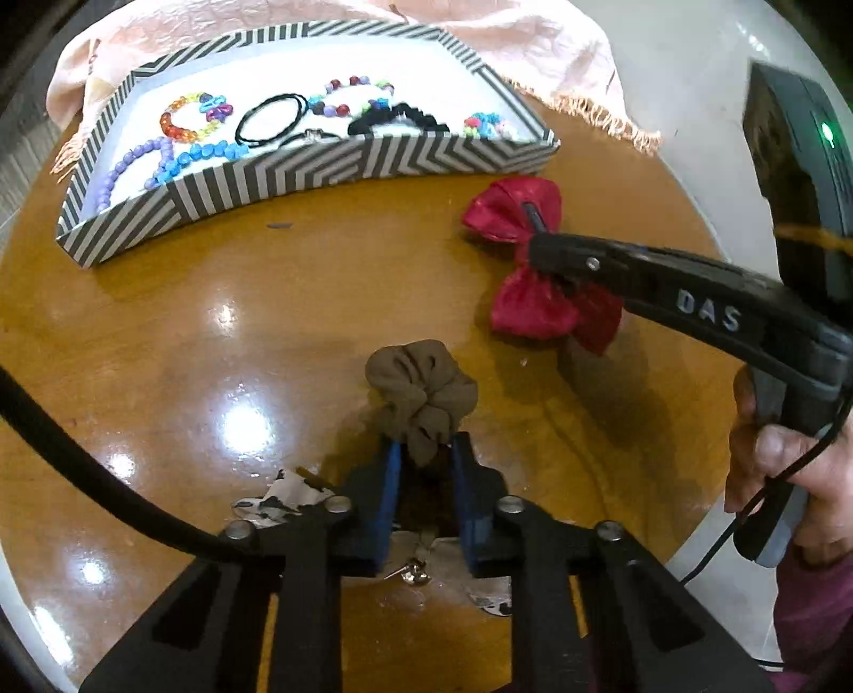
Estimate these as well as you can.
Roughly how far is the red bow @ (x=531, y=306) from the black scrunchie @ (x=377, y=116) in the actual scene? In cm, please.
About 17 cm.
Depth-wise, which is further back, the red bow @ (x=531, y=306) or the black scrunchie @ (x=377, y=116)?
The black scrunchie.
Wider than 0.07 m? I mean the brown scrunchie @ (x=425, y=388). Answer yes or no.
No.
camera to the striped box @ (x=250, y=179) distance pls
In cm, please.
About 13 cm.
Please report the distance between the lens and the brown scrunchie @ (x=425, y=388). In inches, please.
About 4 in.
